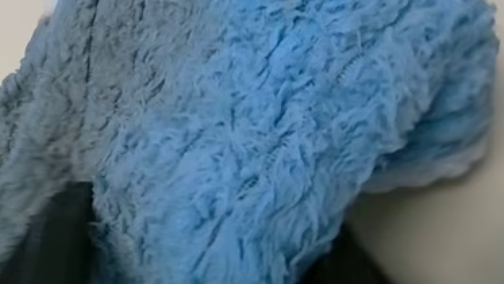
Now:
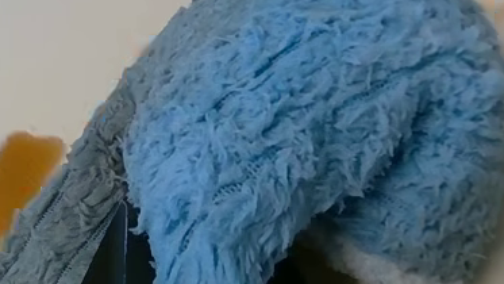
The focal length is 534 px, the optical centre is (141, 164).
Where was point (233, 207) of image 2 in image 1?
moved
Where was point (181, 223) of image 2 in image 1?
moved
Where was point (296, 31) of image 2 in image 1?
moved
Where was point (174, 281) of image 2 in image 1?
moved
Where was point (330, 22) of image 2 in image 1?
moved
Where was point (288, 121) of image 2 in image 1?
moved
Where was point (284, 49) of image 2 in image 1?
moved
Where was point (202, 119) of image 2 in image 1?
moved
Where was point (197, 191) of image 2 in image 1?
moved
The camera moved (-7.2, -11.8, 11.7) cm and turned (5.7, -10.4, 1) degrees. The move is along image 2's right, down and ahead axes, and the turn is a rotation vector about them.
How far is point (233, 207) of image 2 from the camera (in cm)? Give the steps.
Match in image 1: it moved, so can't triangulate
Estimated depth: about 7.9 cm
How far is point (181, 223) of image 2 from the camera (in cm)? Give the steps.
Match in image 1: it moved, so can't triangulate
Estimated depth: about 8.1 cm
